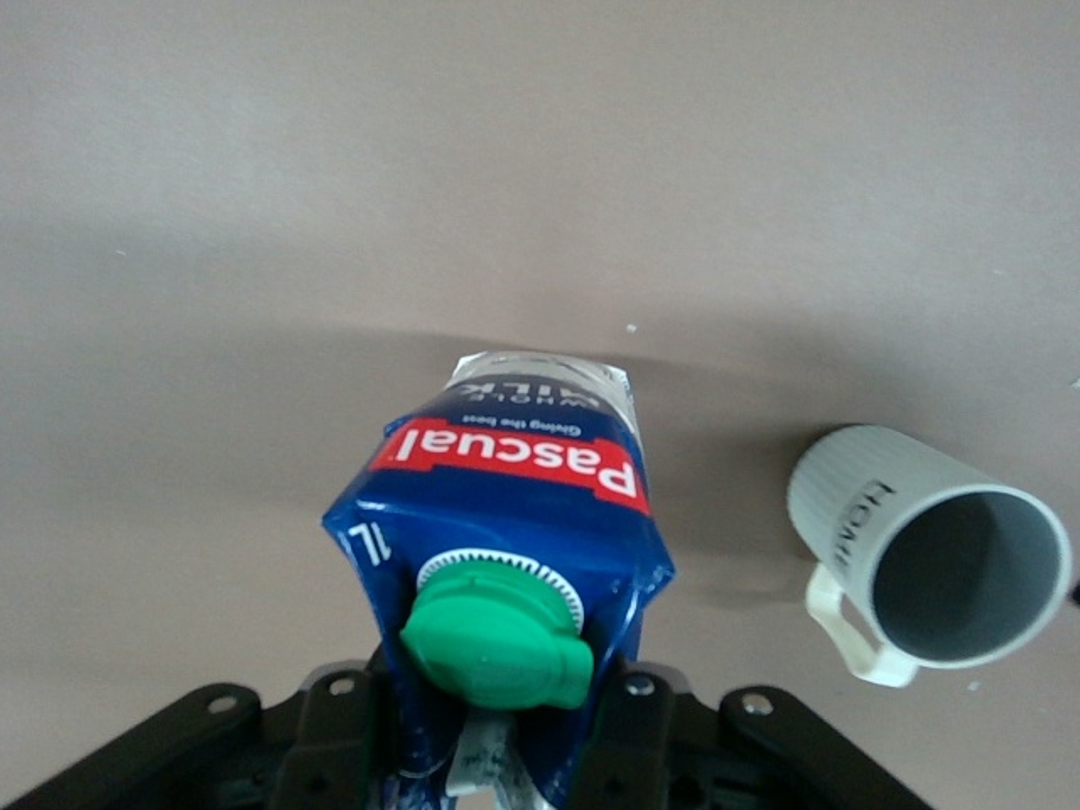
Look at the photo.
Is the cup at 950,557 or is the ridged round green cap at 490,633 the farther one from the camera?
the cup
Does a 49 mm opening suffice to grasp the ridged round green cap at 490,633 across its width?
yes
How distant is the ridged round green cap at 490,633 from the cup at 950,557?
288 mm
